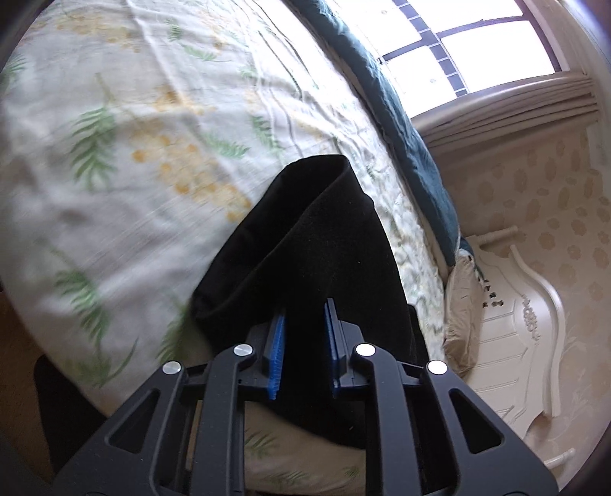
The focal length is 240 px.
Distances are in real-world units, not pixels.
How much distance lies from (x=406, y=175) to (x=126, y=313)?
81.6cm

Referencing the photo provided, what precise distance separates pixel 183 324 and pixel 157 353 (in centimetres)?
2.1

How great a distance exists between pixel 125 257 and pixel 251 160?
11.5 centimetres

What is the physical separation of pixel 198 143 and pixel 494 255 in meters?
1.679

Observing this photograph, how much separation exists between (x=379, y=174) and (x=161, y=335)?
493 mm

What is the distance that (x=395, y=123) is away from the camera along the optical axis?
2.112ft

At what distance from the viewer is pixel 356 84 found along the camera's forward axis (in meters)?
0.622

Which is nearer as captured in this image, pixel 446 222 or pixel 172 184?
pixel 172 184

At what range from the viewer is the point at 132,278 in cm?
8.6

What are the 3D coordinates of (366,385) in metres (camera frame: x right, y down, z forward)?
(0.019, 0.043, 0.062)

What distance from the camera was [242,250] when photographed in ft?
0.447

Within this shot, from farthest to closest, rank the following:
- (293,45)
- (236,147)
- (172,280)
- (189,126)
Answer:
(293,45) → (236,147) → (189,126) → (172,280)

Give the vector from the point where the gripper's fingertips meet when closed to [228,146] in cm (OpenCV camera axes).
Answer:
(-5.4, -10.6, 1.9)

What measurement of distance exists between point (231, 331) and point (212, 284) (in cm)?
2.7

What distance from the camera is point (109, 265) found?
7.8 centimetres

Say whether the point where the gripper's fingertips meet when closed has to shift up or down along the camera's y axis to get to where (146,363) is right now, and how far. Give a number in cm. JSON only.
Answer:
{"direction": "down", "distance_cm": 2.1}

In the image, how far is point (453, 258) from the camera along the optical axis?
860mm

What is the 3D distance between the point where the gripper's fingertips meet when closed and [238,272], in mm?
43

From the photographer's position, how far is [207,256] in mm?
122

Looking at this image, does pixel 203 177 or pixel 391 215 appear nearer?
pixel 203 177

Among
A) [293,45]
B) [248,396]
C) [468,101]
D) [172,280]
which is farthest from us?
[468,101]

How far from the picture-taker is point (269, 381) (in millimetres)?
64

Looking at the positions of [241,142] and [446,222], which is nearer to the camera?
[241,142]

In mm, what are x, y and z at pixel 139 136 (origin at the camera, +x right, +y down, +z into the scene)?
(-92, -61, 96)

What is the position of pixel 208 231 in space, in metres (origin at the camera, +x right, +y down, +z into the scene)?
(-0.054, -0.008, 0.125)

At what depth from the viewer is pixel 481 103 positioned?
3.019 feet

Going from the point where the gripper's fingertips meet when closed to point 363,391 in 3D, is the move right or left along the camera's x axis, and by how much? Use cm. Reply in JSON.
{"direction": "right", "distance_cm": 1.9}
